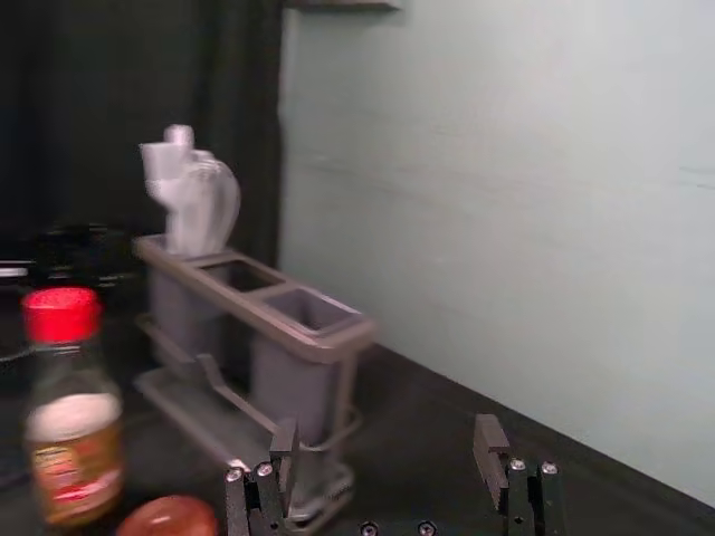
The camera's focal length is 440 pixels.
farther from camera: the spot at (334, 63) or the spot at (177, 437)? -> the spot at (334, 63)
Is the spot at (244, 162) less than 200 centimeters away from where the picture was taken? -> yep
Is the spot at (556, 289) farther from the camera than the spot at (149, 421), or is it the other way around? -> the spot at (556, 289)
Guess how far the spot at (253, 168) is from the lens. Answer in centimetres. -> 100.7 centimeters
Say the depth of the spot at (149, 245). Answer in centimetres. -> 38.2 centimeters
